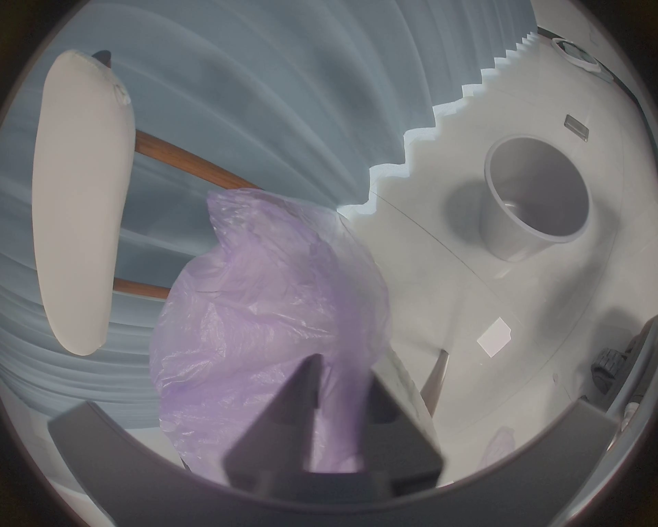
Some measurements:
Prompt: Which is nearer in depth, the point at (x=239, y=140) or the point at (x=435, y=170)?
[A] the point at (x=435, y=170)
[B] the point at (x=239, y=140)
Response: B

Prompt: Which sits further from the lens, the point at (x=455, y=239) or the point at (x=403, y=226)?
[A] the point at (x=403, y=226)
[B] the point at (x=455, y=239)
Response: A

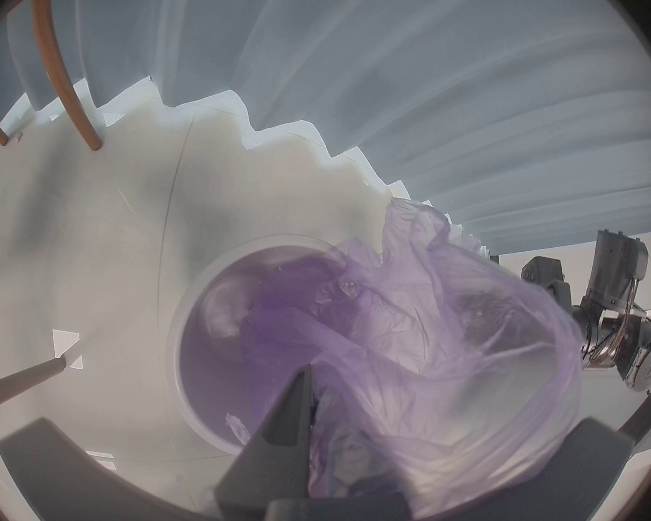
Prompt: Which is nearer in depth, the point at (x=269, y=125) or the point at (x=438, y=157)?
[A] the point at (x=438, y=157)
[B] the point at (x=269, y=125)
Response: B

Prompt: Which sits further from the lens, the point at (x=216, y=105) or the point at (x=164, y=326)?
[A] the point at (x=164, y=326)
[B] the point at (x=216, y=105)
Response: B

